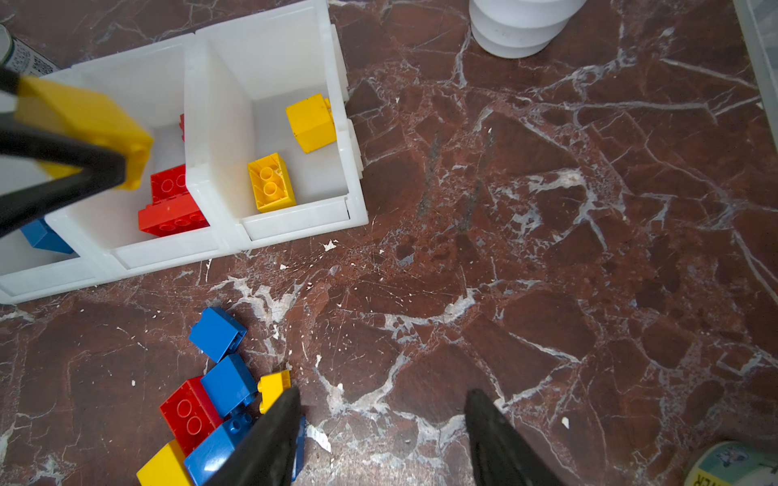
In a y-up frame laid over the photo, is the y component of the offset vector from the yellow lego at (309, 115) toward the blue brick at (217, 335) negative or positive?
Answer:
negative
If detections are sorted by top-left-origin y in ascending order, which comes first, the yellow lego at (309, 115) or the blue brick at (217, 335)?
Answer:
the yellow lego
